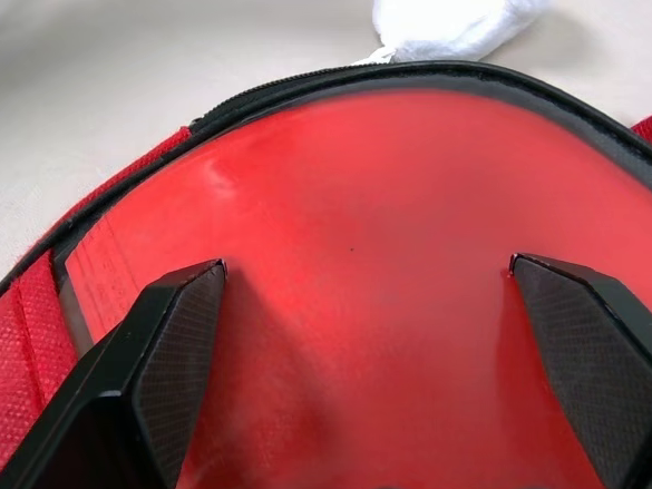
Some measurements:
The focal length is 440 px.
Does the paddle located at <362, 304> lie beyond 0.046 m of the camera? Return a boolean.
True

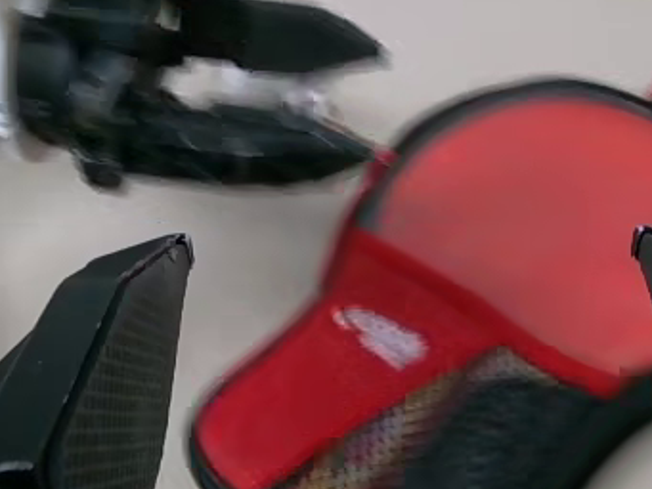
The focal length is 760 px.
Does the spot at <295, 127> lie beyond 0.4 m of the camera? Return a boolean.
False

